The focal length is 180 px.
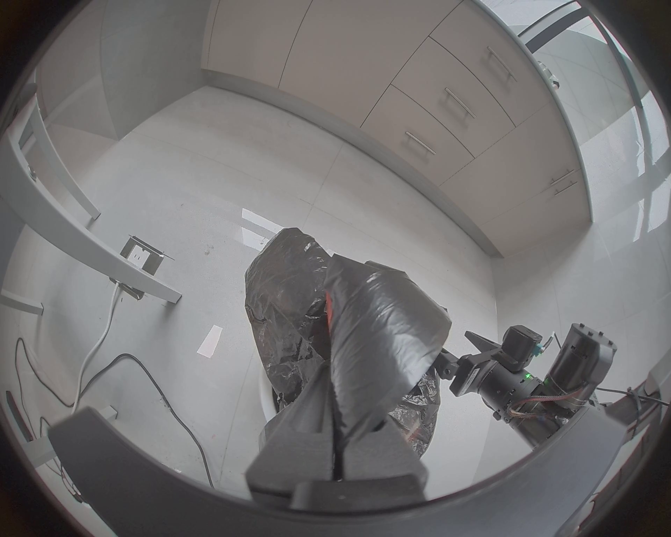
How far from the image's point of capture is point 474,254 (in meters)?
0.96

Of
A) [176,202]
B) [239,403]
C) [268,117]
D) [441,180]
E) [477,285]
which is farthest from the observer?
[477,285]

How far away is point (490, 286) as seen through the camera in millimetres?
962

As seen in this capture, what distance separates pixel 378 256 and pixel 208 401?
602mm

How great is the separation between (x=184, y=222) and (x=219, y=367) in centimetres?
35.0

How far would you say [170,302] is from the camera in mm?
300

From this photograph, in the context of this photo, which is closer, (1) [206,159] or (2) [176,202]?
(2) [176,202]

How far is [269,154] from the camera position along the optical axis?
0.53 meters

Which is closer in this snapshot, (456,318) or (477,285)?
(456,318)

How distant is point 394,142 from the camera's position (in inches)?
25.00

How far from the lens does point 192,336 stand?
0.30 m

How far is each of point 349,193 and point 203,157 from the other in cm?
50.6

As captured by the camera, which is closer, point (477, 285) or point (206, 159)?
point (206, 159)

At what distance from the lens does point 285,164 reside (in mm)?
546

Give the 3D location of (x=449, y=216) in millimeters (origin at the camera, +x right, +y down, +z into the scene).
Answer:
(674, -306, 927)

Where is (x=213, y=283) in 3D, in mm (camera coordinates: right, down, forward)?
(-271, 33, 356)

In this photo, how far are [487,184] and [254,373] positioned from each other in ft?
3.63

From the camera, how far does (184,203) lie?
37.1 centimetres

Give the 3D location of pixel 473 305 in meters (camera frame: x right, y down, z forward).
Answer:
(0.716, 0.193, 0.783)

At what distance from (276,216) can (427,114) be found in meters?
0.65

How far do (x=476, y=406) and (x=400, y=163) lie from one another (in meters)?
1.24

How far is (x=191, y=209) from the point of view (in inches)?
14.81

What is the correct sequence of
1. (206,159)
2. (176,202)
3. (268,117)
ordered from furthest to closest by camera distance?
(268,117)
(206,159)
(176,202)
